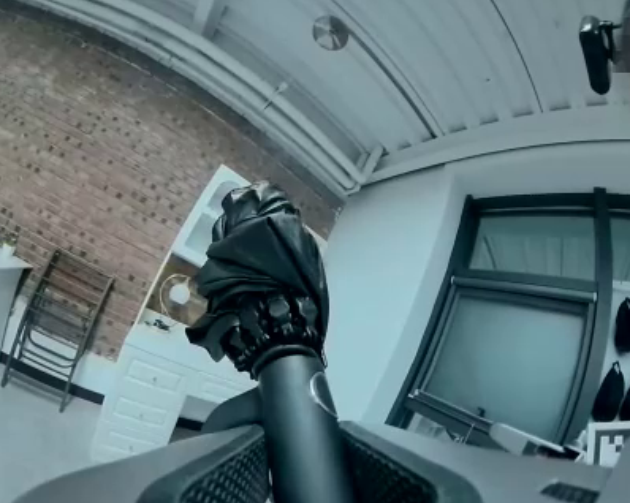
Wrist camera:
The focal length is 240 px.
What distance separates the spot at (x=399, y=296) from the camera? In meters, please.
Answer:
1.39
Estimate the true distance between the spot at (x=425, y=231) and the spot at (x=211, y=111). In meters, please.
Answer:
1.90
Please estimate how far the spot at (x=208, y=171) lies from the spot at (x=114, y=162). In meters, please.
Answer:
0.70
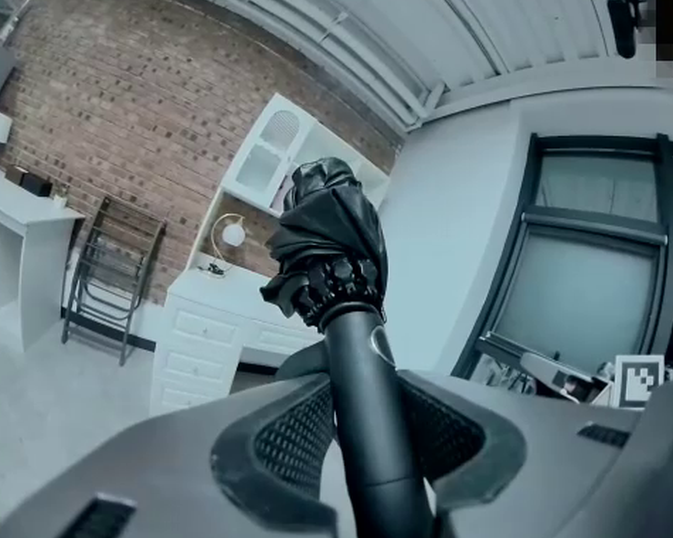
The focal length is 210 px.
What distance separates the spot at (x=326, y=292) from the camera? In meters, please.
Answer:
0.12
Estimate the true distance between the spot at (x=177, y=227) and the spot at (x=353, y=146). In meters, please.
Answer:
1.51
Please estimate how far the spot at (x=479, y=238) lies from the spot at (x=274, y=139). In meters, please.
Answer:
1.31
